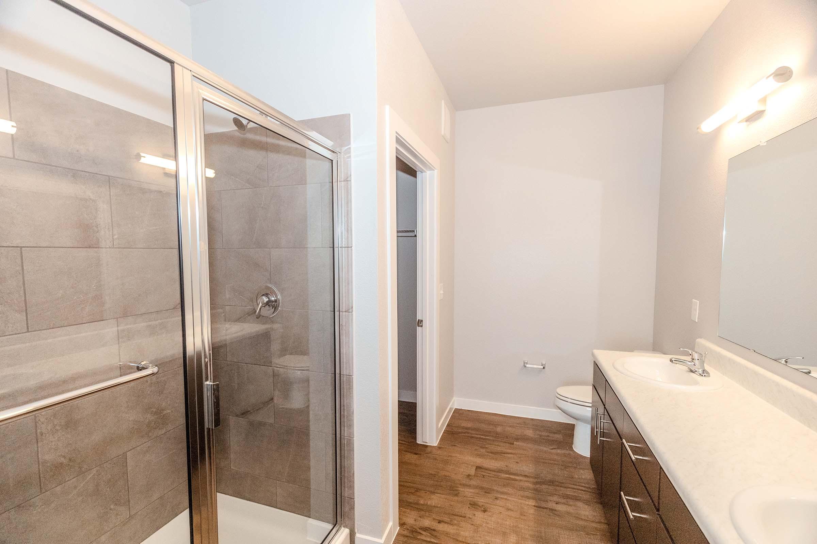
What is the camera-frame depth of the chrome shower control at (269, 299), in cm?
137.4
